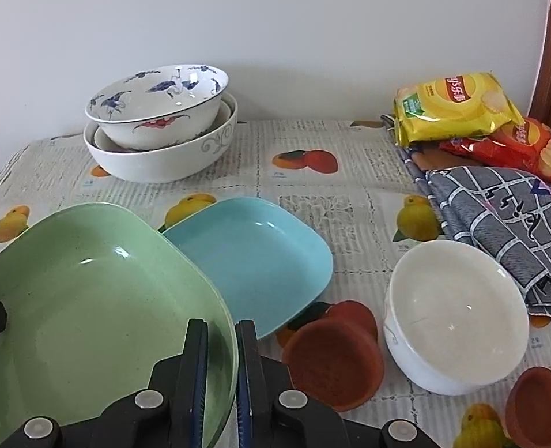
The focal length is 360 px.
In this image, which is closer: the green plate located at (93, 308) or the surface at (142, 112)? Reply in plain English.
From the camera's viewpoint, the closer of the green plate located at (93, 308) and the surface at (142, 112) is the green plate located at (93, 308).

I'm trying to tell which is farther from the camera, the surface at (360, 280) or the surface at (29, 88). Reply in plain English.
Between the surface at (360, 280) and the surface at (29, 88), the object deeper in the scene is the surface at (29, 88).

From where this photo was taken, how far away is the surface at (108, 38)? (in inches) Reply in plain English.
The scene depth at the surface at (108, 38) is 17.1 inches.

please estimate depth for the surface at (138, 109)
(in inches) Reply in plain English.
The surface at (138, 109) lies at roughly 17.8 inches from the camera.

